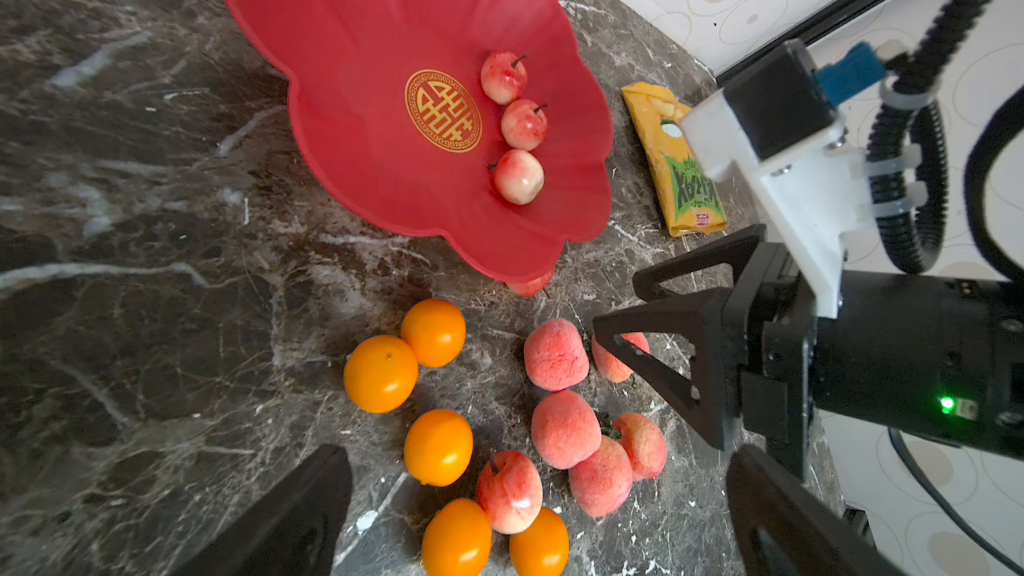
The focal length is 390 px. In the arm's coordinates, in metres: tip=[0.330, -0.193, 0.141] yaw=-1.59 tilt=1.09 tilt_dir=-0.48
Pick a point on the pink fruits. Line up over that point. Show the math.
Pink fruits: pixel (565, 428)
Spot straight below the gripper: (359, 455)
Error right in the picture ≈ 0.103 m
Error up in the picture ≈ 0.012 m
Picture right, in the arm's axes = (cos(yaw), sin(yaw)) = (cos(-1.59), sin(-1.59)) = (-0.019, -1.000)
Picture up, in the arm's axes = (-sin(yaw), cos(yaw)) = (1.000, -0.019)
Move = error right × picture right + error up × picture up = 0.103 × (-0.019, -1.000) + 0.012 × (1.000, -0.019) = (0.010, -0.103) m
Target = tip + move = (0.330, -0.193) + (0.010, -0.103) = (0.340, -0.296) m
Distance to move = √(0.010² + (-0.103)²) = 0.103 m
Already lined up (within 0.02 m)? 0.103 ≥ 0.02, so no
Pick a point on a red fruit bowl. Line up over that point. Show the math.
Red fruit bowl: pixel (347, 18)
Spot straight below the gripper: (359, 455)
Error right in the picture ≈ -0.055 m
Error up in the picture ≈ 0.225 m
Picture right, in the arm's axes = (cos(yaw), sin(yaw)) = (cos(-1.59), sin(-1.59)) = (-0.019, -1.000)
Picture up, in the arm's axes = (-sin(yaw), cos(yaw)) = (1.000, -0.019)
Move = error right × picture right + error up × picture up = -0.055 × (-0.019, -1.000) + 0.225 × (1.000, -0.019) = (0.226, 0.051) m
Target = tip + move = (0.330, -0.193) + (0.226, 0.051) = (0.556, -0.142) m
Distance to move = √(0.226² + 0.051²) = 0.232 m
Already lined up (within 0.02 m)? 0.232 ≥ 0.02, so no
